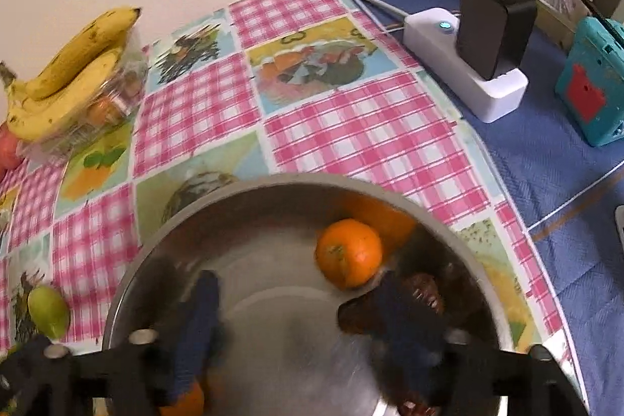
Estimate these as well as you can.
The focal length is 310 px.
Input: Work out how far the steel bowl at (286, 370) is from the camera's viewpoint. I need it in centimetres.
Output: 16.2
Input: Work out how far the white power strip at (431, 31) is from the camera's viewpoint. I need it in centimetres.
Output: 21.6
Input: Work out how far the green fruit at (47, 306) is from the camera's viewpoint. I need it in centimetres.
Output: 18.4
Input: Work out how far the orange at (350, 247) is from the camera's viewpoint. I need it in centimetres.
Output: 15.4
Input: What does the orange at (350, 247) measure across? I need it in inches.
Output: 1.4
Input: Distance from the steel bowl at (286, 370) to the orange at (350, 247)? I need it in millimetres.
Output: 84
